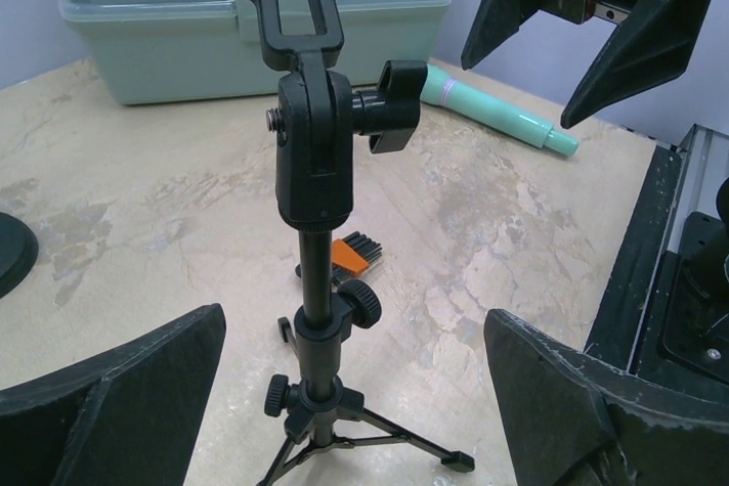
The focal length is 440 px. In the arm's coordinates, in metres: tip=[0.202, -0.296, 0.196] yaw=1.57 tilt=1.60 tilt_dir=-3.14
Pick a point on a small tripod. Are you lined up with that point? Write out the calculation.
Small tripod: pixel (323, 114)
Going straight down, the gripper lands at: (353, 317)
Gap right in the picture ~ -0.008 m
Gap up in the picture ~ 0.005 m
Picture right, in the arm's axes = (cos(yaw), sin(yaw)) = (cos(1.57), sin(1.57)) = (0.001, 1.000)
Picture up, in the arm's axes = (-sin(yaw), cos(yaw)) = (-1.000, 0.001)
Move = gap right * picture right + gap up * picture up = -0.008 * (0.001, 1.000) + 0.005 * (-1.000, 0.001) = (-0.005, -0.008) m
New position = tip + move = (0.202, -0.296) + (-0.005, -0.008) = (0.197, -0.304) m
Length of the move = sqrt((-0.005)**2 + (-0.008)**2) = 0.009 m
Lined up (within 0.02 m)? 0.009 < 0.02, so yes
